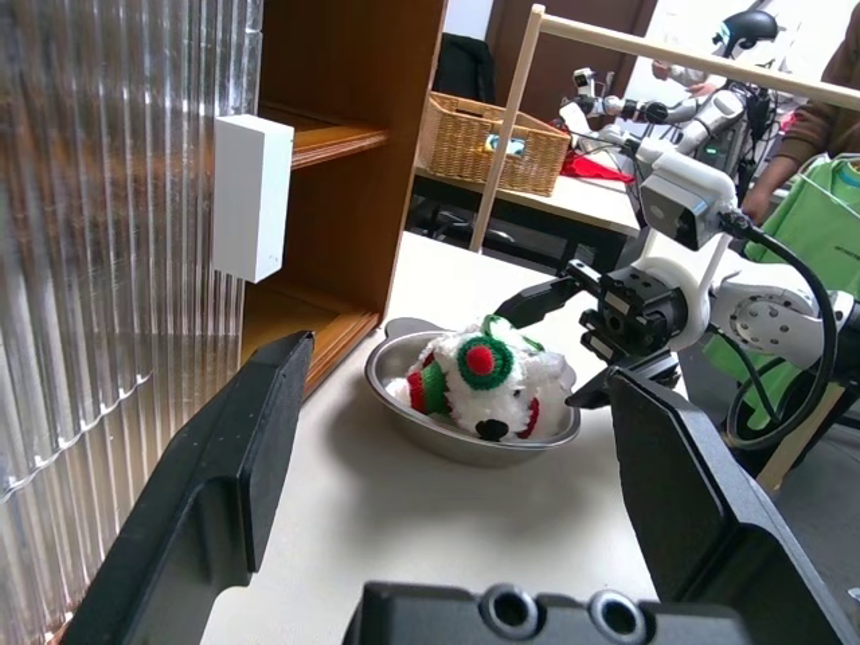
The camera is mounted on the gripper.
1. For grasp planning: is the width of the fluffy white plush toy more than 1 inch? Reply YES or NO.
YES
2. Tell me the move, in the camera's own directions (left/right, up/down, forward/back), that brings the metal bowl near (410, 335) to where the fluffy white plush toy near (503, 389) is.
right by 2.3 inches / down by 1.2 inches / back by 3.1 inches
